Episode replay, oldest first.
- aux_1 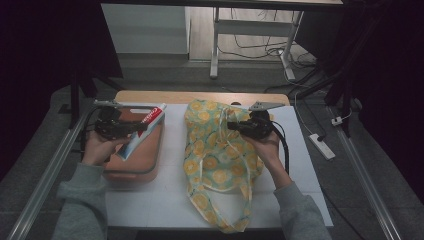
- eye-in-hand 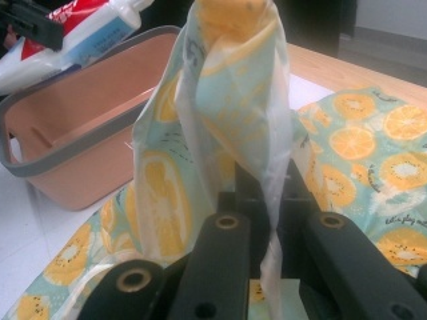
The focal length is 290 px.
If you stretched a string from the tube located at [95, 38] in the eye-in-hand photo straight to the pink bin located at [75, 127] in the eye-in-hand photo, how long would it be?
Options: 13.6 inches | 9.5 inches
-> 9.5 inches
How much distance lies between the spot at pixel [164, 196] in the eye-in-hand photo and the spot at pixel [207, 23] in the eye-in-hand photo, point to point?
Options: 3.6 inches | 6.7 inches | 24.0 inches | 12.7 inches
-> 3.6 inches
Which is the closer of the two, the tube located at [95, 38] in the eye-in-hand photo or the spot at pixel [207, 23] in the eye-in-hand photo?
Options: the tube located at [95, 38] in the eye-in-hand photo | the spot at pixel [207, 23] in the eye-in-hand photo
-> the spot at pixel [207, 23] in the eye-in-hand photo
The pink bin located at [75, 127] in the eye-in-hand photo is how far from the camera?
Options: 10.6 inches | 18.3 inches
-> 18.3 inches
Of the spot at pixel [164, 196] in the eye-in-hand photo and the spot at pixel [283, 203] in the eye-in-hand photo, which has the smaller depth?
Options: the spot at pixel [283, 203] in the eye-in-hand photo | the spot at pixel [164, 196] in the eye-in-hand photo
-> the spot at pixel [283, 203] in the eye-in-hand photo
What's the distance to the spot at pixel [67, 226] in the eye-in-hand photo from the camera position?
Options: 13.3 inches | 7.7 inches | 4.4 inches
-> 13.3 inches
